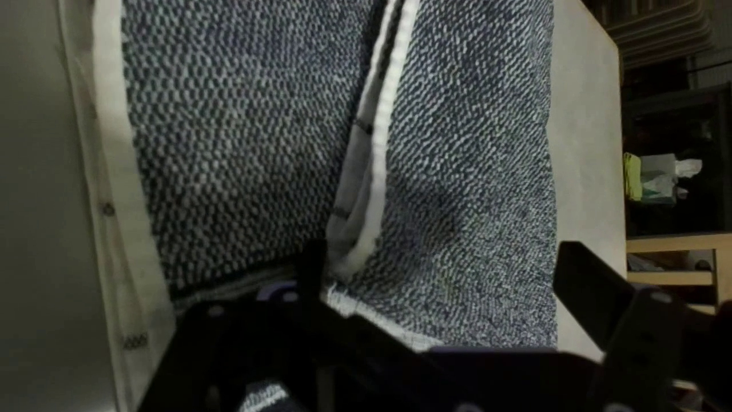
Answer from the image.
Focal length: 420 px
Q: The grey towel at (245, 114) vs the table at (588, 143), which is nearer the lens?
A: The grey towel.
Q: Report the point-to-point distance between the grey towel at (245, 114) and the table at (588, 143).
A: 16.6 inches.
Q: Tell me which of the spot at (38, 280) and the spot at (331, 52) is more distant from the lens.
A: The spot at (331, 52).
Q: Give me the depth of the spot at (709, 125).
A: 130.7 inches.
Q: Estimate the real-world distance between the spot at (658, 312) and the spot at (709, 125).
A: 166.0 inches.
